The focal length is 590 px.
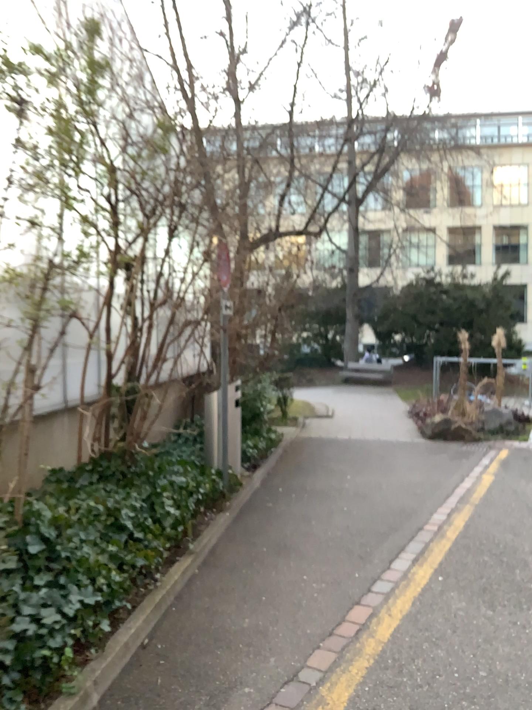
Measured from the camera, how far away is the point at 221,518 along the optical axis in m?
4.65

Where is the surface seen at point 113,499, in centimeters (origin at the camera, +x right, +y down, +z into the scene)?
(-99, 99, 388)

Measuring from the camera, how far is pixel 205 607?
3275 millimetres

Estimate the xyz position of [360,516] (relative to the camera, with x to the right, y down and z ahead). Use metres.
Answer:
(0.78, 1.38, 4.87)

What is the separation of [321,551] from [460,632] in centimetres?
124

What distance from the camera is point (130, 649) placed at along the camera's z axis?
2770 millimetres

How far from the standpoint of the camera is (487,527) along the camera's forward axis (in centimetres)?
459

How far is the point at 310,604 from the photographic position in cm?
334

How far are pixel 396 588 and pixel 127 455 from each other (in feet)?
7.34

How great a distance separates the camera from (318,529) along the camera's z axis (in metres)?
4.56

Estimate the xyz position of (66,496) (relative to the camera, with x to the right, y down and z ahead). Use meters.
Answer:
(-1.27, 0.96, 3.81)

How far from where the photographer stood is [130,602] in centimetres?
313

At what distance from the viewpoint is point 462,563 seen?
3943mm

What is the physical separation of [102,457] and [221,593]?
5.11 feet

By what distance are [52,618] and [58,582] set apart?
24 centimetres

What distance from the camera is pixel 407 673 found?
2.68 m
